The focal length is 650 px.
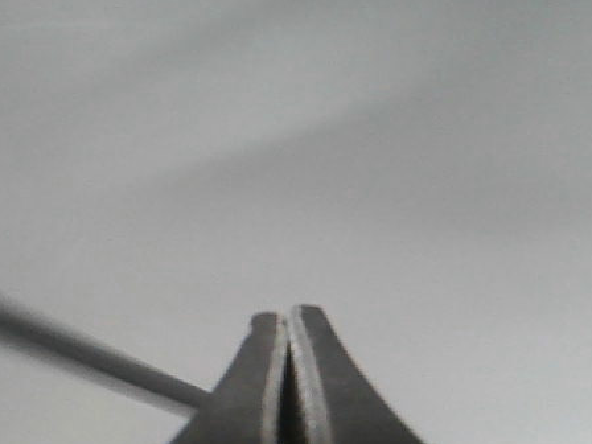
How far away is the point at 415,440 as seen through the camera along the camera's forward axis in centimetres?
7.7

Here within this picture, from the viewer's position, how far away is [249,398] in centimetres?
8.4

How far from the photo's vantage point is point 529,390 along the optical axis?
0.928ft

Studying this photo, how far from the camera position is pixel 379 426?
7.9 centimetres

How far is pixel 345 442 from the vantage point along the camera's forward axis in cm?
7.5

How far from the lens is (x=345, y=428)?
78mm

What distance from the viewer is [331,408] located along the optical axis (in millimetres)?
82

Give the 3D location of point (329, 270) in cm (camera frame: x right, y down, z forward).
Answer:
(1.4, 2.0, 27.0)

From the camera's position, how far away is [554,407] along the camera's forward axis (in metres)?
0.283

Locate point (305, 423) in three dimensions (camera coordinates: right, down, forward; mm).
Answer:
(1, 24, 82)

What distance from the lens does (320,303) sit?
0.281 metres

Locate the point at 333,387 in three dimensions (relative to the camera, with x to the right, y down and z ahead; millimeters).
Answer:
(5, 21, 87)
